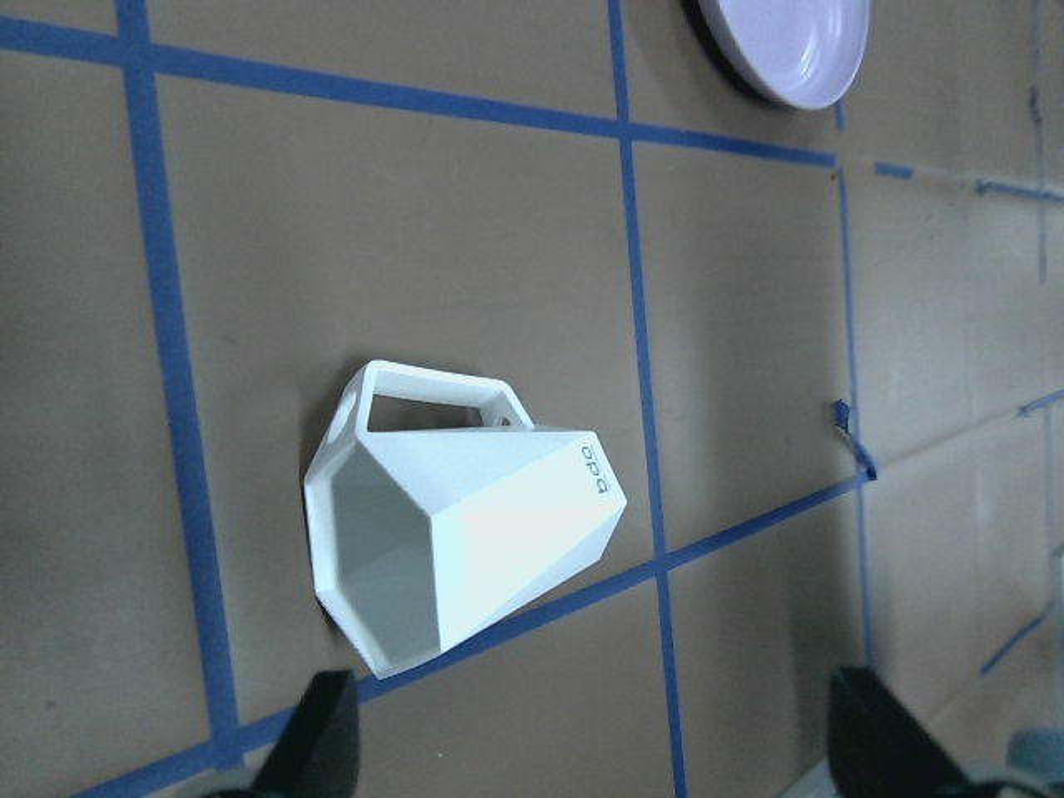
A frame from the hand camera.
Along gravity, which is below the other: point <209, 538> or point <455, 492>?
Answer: Point <209, 538>.
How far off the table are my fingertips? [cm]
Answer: 16.2 cm.
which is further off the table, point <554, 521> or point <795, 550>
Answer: Point <554, 521>.
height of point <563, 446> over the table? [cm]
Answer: 5.7 cm.
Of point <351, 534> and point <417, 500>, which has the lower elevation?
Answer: Point <351, 534>.
